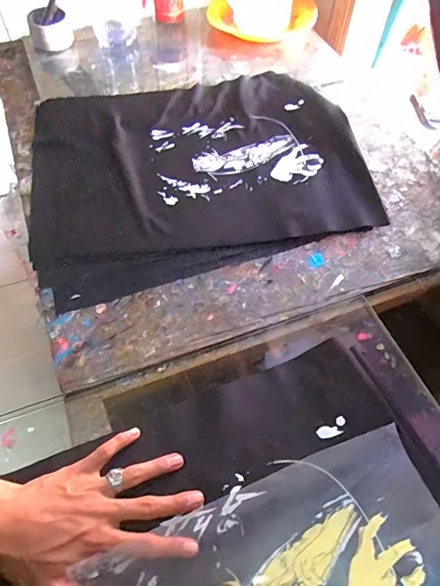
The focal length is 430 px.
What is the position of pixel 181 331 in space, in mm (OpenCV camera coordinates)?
(-45, 46, 512)

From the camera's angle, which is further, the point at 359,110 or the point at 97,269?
the point at 359,110

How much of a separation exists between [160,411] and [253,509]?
0.450 ft

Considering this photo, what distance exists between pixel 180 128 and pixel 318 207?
27.1 cm

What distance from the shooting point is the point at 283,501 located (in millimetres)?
414

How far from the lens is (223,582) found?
1.241 feet

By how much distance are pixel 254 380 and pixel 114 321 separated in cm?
18.3

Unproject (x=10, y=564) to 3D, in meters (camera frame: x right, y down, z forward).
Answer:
(-0.170, 0.220, 0.348)

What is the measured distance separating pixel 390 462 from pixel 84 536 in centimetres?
29.3

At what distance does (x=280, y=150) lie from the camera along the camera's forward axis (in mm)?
683

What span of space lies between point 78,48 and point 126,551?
2.747 feet

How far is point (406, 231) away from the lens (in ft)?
2.00

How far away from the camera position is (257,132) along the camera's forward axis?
28.00 inches

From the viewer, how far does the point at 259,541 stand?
396 millimetres

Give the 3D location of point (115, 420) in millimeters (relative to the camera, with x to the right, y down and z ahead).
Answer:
(-113, 137, 463)

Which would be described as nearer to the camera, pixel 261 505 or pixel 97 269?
pixel 261 505

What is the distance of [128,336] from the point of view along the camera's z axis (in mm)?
509

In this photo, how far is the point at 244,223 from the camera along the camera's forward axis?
0.60m

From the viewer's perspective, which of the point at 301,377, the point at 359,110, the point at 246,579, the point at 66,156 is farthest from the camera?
the point at 359,110

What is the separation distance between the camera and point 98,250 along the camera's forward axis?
1.857 feet

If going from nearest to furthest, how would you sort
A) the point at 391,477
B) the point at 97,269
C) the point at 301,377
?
the point at 391,477
the point at 301,377
the point at 97,269

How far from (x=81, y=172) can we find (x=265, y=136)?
0.981 feet

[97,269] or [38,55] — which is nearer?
[97,269]
